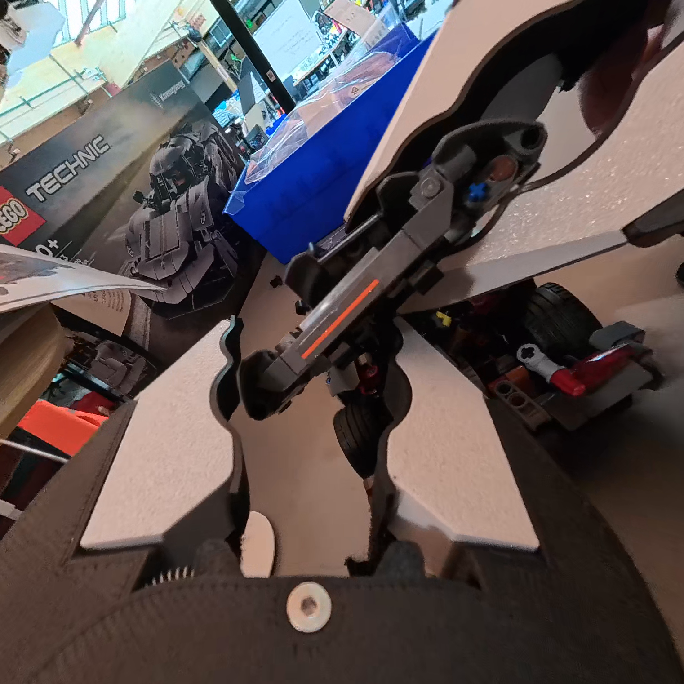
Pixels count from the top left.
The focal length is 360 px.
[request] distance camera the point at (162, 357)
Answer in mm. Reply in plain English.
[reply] Close to 380 millimeters.
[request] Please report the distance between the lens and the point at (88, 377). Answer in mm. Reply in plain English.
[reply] Maybe 2039 millimeters.
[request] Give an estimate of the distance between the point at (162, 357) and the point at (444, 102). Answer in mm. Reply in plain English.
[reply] roughly 365 millimeters
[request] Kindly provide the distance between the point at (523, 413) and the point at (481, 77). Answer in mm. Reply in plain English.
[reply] Close to 111 millimeters.
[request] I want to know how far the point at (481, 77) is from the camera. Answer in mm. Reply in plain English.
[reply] The camera is 104 millimeters from the point at (481, 77).
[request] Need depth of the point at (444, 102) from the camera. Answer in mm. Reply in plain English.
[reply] Estimated at 107 millimeters.
